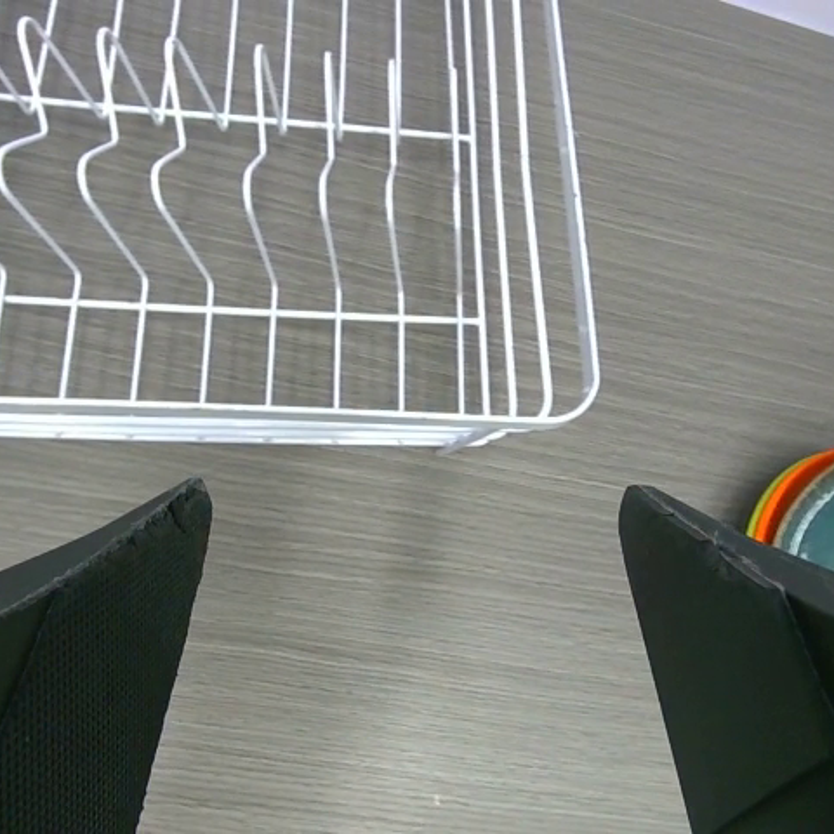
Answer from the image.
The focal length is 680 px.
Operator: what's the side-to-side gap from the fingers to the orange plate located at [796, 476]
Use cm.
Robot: Maybe 18.9 cm to the right.
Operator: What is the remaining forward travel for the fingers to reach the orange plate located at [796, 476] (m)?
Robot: That'd be 0.117 m.
